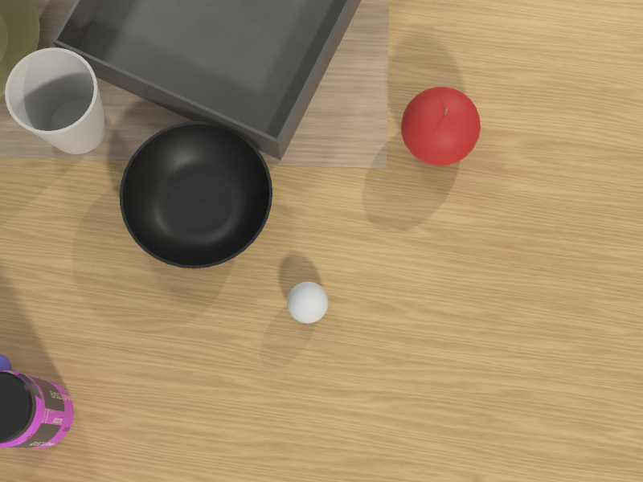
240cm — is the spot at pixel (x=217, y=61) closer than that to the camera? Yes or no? Yes
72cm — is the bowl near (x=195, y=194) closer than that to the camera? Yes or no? No
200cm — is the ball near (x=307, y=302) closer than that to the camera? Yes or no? Yes
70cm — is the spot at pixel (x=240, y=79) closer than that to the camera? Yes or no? No
